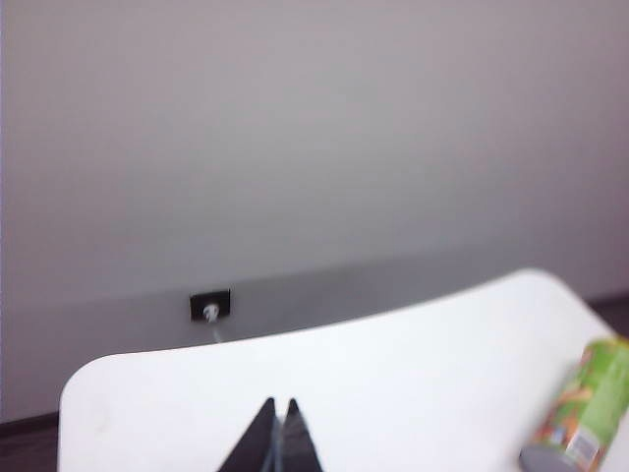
Work out how far the dark wall socket at pixel (209, 305) is from the camera's viewpoint. Use mm. Reply in plain English.
About 984 millimetres.
Give the depth of the spot at (474, 113) relative to the camera. Use mm. Reply in plain English.
Somewhere near 882 millimetres.
quick q: the spot at (2, 187) under 300 millimetres from the cam? (Y/N)
N
Any idea how far the dark wall socket at pixel (209, 305) is from the spot at (480, 417)? Use mm. Reply in plain English.
Roughly 635 millimetres.
Estimate depth: the spot at (480, 417). Use mm. Reply in plain English.
Maybe 522 millimetres.
need distance the spot at (214, 320) to the spot at (123, 402)
Use mm. Reply in plain English.
They're about 520 millimetres apart.
So how far away from us is the spot at (521, 308) in this picture? Use mm. Reply in plain English.
Roughly 672 millimetres from the viewpoint.
